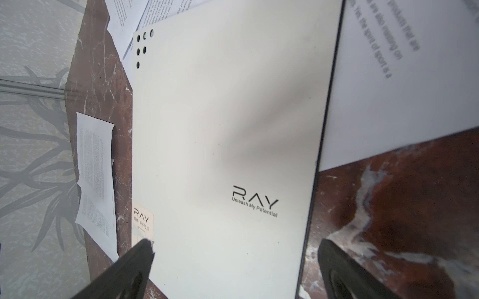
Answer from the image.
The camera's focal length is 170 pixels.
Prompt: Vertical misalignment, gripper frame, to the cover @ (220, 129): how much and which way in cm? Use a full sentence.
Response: In the gripper frame, the vertical correction needed to align with the cover @ (220, 129) is 3.3 cm up.

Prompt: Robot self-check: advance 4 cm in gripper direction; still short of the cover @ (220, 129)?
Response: Yes

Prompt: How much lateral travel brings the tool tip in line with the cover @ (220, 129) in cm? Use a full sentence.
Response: To be in line with the cover @ (220, 129), the fingertips should slide 1.0 cm to the left.

